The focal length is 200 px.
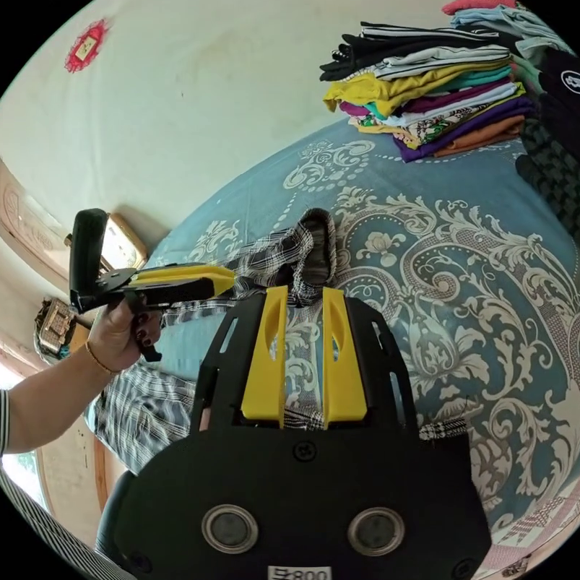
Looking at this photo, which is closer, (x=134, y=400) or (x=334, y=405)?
(x=334, y=405)

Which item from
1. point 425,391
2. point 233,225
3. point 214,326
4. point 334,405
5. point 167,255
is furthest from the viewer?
point 167,255

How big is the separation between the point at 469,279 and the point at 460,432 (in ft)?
0.470

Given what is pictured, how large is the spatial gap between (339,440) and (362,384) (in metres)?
0.025

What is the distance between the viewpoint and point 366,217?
0.272m

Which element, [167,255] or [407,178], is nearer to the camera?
[407,178]

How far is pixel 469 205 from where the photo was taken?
0.186 metres

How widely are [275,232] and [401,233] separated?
0.746ft

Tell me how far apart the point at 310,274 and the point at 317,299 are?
3.3cm

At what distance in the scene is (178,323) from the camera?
0.429m

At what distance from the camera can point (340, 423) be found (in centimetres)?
5.6

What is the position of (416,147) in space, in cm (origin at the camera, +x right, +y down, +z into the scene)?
(21.6, -25.2, 25.9)

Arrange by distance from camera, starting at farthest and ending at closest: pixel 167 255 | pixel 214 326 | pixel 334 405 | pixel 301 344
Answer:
pixel 167 255 > pixel 214 326 > pixel 301 344 > pixel 334 405

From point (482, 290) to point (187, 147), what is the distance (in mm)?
1000

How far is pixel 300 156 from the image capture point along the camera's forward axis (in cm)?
55.0

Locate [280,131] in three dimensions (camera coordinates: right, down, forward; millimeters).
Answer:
(-46, -608, 641)

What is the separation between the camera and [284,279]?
0.899 ft

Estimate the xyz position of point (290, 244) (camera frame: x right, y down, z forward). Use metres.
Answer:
(0.001, -0.068, 0.299)

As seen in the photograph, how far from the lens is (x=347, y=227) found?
28.5 cm

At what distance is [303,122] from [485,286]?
2.628 feet

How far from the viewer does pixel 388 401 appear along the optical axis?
0.190 ft

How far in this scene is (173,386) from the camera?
32.1 centimetres

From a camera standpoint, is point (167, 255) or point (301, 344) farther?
point (167, 255)
